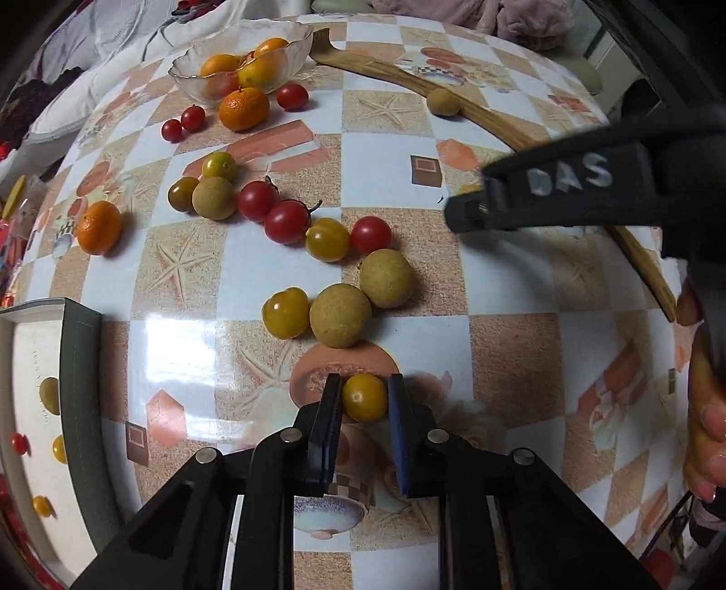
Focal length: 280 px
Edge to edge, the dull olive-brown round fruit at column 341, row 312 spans 24 millimeters.
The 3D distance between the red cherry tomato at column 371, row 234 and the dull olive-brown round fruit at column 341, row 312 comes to 42 millimeters.
